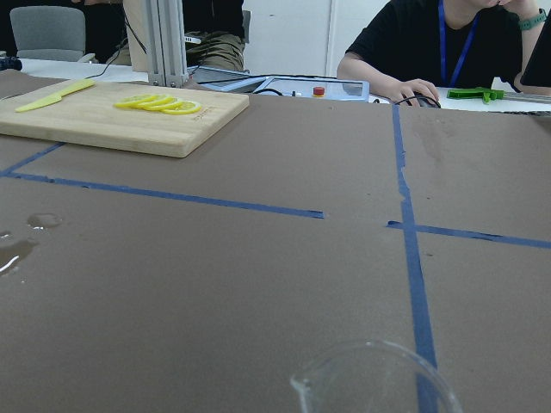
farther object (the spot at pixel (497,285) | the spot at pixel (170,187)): The spot at pixel (170,187).
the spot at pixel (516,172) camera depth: 438mm.
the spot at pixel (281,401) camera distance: 190mm.
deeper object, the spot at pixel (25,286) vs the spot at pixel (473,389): The spot at pixel (25,286).
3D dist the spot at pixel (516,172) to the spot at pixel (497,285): 225mm.
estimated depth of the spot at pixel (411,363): 211mm.
